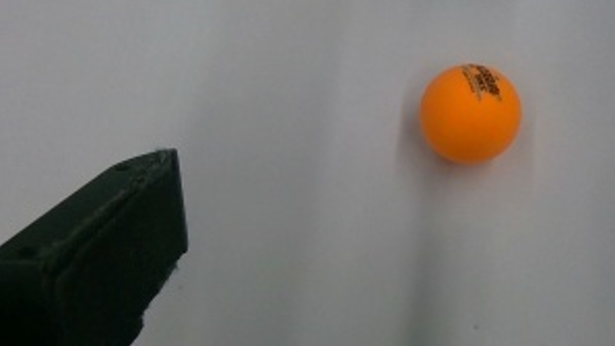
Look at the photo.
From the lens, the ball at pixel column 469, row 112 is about 16.5cm away.
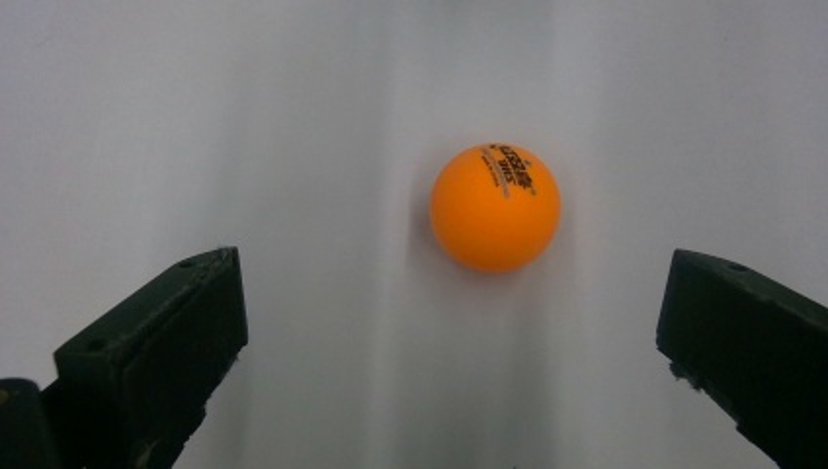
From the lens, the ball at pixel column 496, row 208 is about 11.5cm away.
